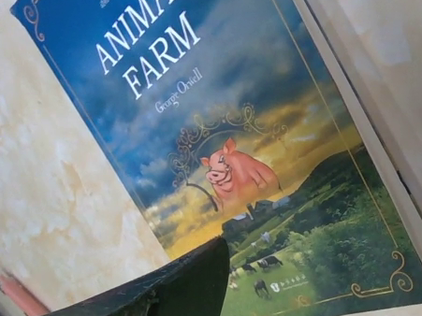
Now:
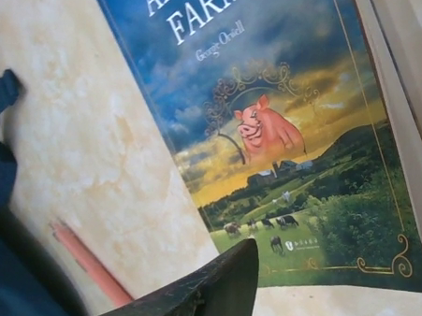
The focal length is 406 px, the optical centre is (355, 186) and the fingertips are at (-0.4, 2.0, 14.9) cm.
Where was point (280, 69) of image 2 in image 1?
[244, 110]
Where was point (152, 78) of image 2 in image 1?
[112, 135]
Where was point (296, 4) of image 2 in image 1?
[252, 45]
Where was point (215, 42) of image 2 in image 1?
[174, 92]
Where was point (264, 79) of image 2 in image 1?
[228, 123]
